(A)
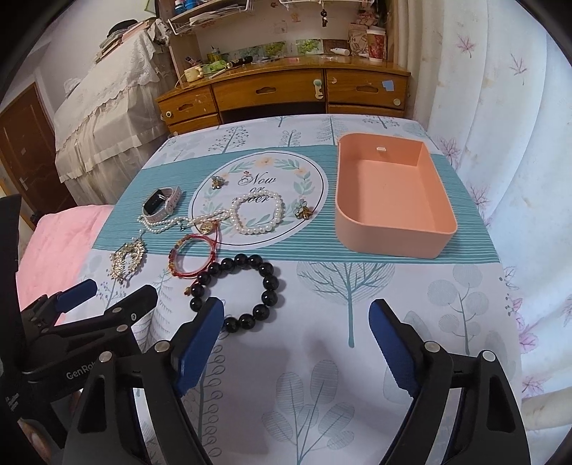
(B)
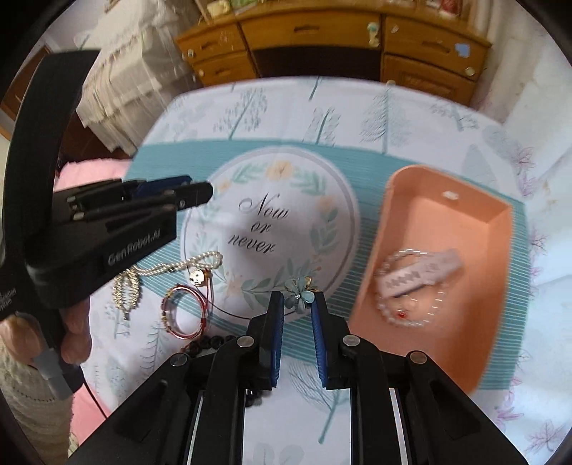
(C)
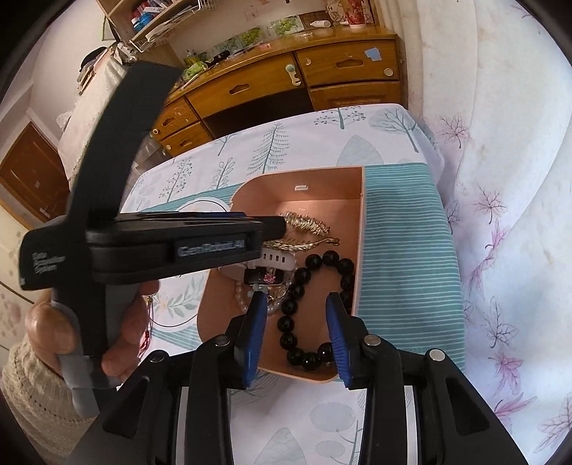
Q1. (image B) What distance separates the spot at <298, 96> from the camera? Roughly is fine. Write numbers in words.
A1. Two hundred eighty-four millimetres

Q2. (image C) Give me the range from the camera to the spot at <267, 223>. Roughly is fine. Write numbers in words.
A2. One hundred sixty-three millimetres

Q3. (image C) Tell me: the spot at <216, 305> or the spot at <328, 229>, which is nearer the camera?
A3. The spot at <216, 305>

